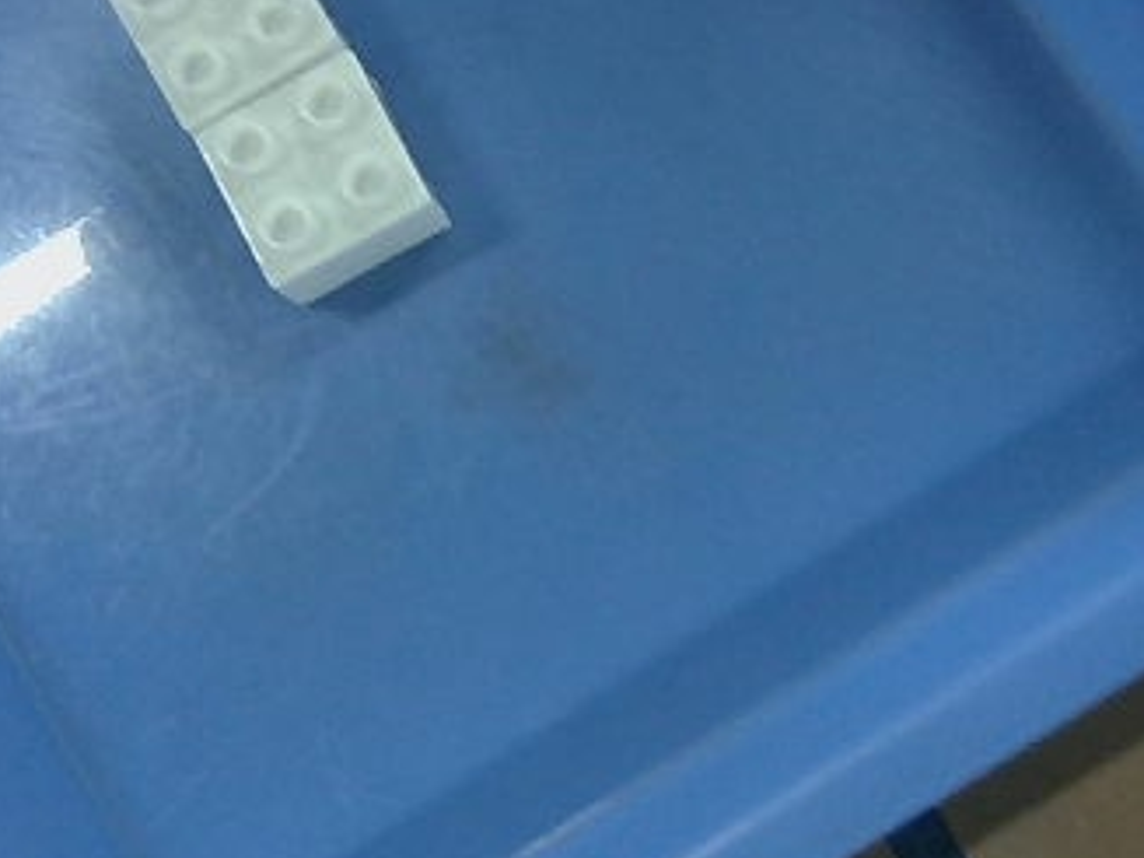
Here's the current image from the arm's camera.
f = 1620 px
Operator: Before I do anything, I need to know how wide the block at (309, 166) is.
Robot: About 3.1 cm
